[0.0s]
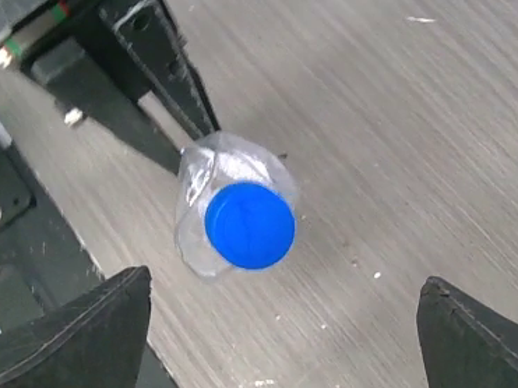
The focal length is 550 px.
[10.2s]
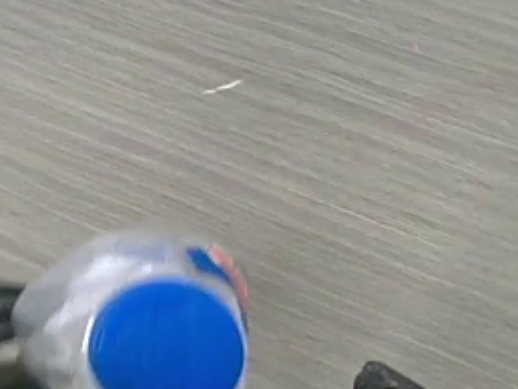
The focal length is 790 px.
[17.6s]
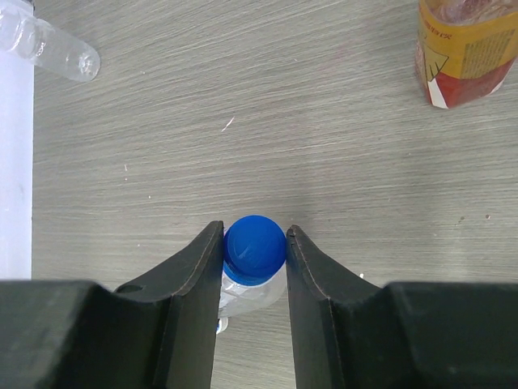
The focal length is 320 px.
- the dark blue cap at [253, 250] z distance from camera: 5.4 inches
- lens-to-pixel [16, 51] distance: 16.8 inches
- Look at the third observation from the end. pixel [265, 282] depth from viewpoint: 18.4 inches
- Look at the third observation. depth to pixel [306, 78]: 14.2 inches
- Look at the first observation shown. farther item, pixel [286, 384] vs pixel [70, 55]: pixel [286, 384]
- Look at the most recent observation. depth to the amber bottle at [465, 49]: 7.8 inches
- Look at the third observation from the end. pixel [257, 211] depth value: 7.3 inches
